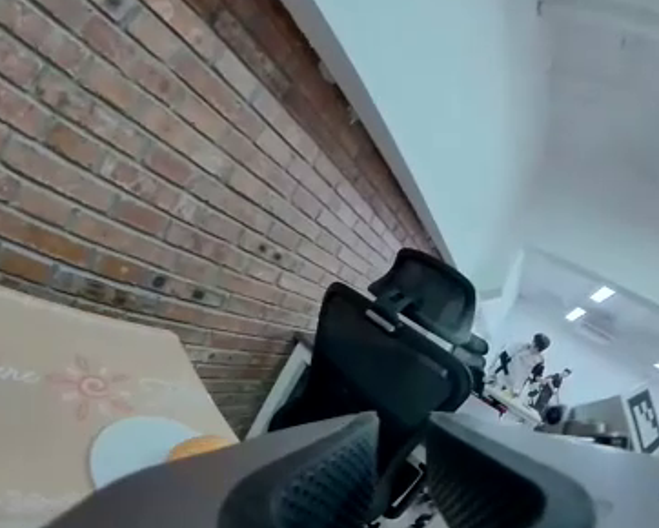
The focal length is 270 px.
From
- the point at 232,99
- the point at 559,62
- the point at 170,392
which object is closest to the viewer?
the point at 170,392

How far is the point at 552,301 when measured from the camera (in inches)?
189.21

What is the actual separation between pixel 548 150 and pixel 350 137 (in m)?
2.67

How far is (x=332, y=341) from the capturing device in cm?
81.9

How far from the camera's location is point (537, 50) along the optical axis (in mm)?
1158

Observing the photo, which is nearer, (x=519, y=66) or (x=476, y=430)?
(x=476, y=430)

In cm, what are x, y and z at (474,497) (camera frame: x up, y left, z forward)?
(-7.4, -4.1, 6.1)

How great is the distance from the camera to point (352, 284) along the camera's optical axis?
118.4 cm

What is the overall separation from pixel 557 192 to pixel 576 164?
41.4 centimetres

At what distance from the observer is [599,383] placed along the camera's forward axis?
3.82m

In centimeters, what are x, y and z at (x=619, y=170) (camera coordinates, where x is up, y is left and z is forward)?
(97.8, -267.5, 164.1)

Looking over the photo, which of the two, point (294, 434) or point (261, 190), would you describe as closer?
point (294, 434)

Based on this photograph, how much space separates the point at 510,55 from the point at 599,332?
6.44m

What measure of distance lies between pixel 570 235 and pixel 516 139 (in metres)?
1.23

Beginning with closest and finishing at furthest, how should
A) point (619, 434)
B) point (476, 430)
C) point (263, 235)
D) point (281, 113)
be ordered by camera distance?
point (476, 430)
point (619, 434)
point (281, 113)
point (263, 235)

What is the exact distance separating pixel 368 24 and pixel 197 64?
38.2 centimetres

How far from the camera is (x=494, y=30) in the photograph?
814mm

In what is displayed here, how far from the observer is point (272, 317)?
37.09 inches

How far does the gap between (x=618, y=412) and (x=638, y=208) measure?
3039 mm

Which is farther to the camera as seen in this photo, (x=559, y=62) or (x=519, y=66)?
(x=559, y=62)

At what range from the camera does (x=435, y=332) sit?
65.4cm

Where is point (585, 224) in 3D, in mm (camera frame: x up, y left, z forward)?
(409, -2327, 1848)

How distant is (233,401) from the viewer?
966 millimetres
